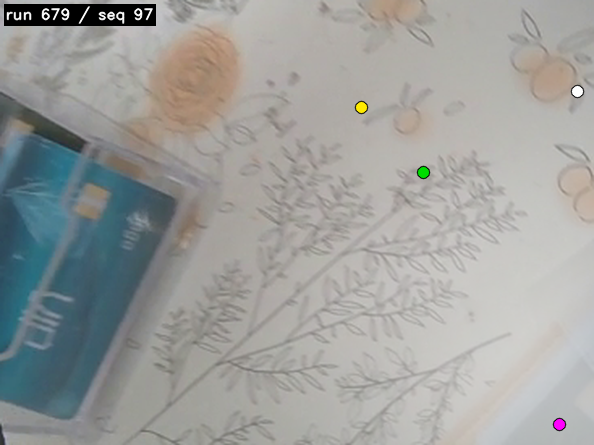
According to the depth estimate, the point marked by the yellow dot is 0.20 metres from the camera.
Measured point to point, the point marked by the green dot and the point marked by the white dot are 0.05 metres apart.
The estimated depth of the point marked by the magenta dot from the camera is 0.16 metres.
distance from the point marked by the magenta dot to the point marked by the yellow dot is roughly 0.11 metres
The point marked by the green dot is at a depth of 0.19 metres.
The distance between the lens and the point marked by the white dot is 0.17 metres.
